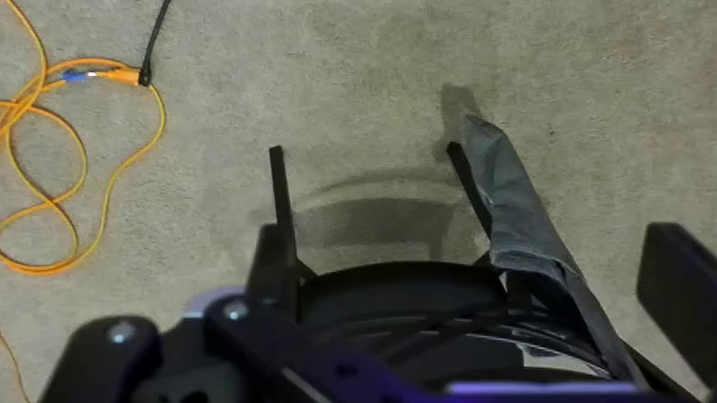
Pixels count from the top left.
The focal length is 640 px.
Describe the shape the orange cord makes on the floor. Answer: Loose, overlapping loops
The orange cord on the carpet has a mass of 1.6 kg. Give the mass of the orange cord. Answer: 1.6 kg
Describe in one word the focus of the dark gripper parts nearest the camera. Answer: Blurry
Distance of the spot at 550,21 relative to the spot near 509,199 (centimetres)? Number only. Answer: 60
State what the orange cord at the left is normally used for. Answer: It is normally used to carry electrical power to a device.
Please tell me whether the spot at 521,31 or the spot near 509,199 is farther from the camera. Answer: spot at 521,31
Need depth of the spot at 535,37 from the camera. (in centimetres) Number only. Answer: 136
